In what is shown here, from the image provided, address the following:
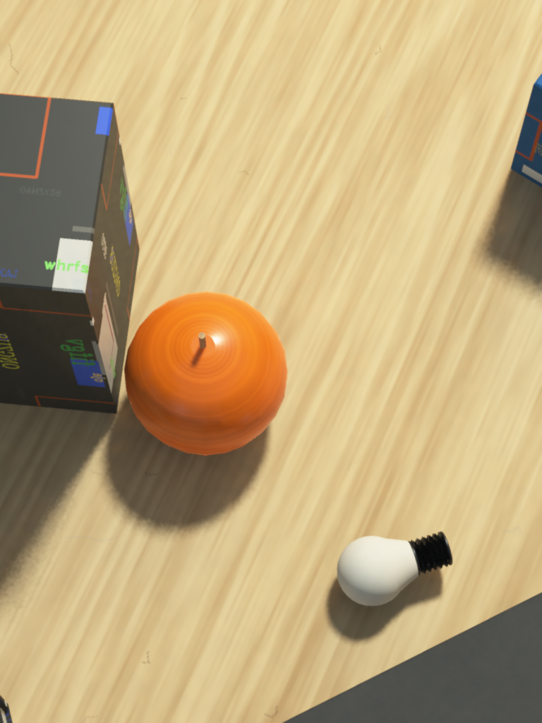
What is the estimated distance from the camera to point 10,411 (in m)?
0.688

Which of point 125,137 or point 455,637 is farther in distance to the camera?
point 125,137

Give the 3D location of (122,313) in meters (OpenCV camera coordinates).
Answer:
(-0.058, -0.019, 0.676)

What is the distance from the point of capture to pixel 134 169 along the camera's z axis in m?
0.727

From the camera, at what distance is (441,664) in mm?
629

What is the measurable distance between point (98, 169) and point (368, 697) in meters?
0.213

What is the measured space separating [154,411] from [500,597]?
15.1 centimetres

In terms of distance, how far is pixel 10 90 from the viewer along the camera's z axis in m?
0.741

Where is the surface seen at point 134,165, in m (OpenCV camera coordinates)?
(-0.058, -0.083, 0.727)

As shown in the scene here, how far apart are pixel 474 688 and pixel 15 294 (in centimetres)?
21.9

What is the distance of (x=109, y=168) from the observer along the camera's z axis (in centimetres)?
60.3

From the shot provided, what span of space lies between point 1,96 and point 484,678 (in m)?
0.271

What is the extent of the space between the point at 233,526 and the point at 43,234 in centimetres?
15.3

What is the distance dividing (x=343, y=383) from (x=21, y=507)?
0.137 m

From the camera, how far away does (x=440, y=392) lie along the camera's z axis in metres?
0.690

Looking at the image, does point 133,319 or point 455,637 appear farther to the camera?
point 133,319

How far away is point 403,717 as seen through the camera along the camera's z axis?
24.49 inches

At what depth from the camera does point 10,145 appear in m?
0.593

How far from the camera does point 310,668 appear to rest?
2.133 feet

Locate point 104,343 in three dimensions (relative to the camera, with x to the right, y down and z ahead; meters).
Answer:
(-0.061, -0.007, 0.631)

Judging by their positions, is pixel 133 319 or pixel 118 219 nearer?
pixel 118 219
